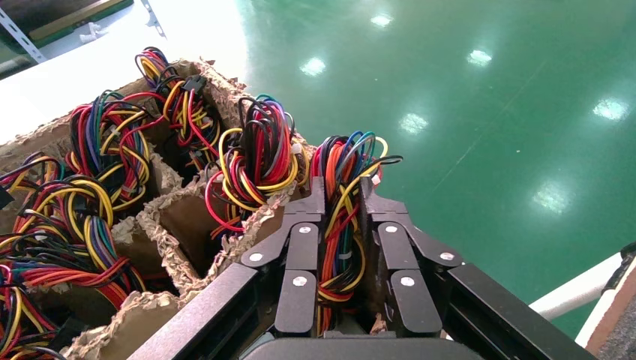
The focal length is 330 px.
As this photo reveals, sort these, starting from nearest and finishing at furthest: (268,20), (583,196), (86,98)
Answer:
(86,98) → (583,196) → (268,20)

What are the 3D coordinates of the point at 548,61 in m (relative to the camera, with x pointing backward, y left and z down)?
(-1.634, -1.153, -0.617)

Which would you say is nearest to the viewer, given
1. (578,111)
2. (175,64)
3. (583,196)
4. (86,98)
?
(175,64)

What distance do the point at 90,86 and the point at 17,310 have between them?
2.321 ft

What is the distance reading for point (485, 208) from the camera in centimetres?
121.5

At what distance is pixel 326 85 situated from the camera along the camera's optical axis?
66.76 inches

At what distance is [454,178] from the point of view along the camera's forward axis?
1.299 m

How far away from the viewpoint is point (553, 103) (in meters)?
1.470

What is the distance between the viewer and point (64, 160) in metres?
0.238

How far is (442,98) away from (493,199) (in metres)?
0.574

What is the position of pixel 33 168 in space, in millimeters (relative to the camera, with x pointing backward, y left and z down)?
(-230, 203, -11)

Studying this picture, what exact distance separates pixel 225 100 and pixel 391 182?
1.123 m

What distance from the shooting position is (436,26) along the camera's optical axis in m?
1.893

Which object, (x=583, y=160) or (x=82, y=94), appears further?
(x=583, y=160)

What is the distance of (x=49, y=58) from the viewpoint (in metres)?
1.279

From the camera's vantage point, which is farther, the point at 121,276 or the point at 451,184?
the point at 451,184

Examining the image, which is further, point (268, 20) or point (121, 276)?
point (268, 20)

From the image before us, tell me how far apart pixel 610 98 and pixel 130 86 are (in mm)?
1907

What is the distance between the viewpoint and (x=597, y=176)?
4.053ft

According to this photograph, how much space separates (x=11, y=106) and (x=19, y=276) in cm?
76.2

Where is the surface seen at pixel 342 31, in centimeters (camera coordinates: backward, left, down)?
(-196.8, -13.4, -92.4)

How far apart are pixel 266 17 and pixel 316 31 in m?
0.415

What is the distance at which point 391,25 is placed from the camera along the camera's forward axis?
1.947m
